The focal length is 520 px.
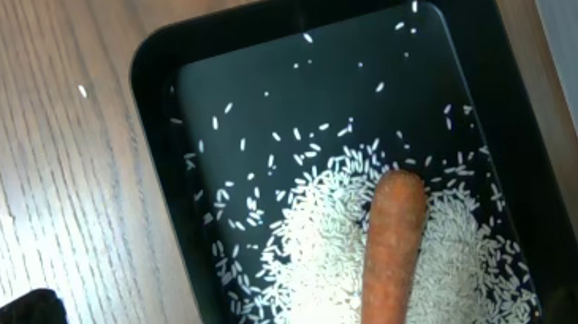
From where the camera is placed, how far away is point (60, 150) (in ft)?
0.888

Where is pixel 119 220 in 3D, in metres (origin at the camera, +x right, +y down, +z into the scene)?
(-0.088, 0.030, 0.272)

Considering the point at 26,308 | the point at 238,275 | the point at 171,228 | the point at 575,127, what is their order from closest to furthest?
1. the point at 26,308
2. the point at 171,228
3. the point at 238,275
4. the point at 575,127

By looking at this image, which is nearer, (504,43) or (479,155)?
(504,43)

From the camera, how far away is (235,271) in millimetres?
275

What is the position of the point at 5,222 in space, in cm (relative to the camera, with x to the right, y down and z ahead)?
(-14.4, 3.0, 26.6)

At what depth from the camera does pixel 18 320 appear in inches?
3.28

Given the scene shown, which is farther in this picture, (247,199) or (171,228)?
(247,199)

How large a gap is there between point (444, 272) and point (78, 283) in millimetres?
194

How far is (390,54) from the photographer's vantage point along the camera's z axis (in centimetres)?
28.8

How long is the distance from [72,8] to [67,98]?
4.9 centimetres

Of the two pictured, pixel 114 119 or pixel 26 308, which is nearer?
pixel 26 308

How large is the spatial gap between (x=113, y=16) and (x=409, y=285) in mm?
212

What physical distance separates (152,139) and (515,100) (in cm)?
18.8

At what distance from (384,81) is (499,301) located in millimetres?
140

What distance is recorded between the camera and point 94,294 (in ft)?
0.884

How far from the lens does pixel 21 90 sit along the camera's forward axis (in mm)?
270

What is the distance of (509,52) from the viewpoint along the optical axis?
259 millimetres

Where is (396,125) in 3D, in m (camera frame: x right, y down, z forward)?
(0.061, -0.021, 0.287)

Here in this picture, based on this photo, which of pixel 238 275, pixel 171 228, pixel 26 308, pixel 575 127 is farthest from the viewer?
pixel 575 127

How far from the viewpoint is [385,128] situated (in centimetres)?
28.6

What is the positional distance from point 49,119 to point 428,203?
20.8 centimetres

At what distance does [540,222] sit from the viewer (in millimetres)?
279
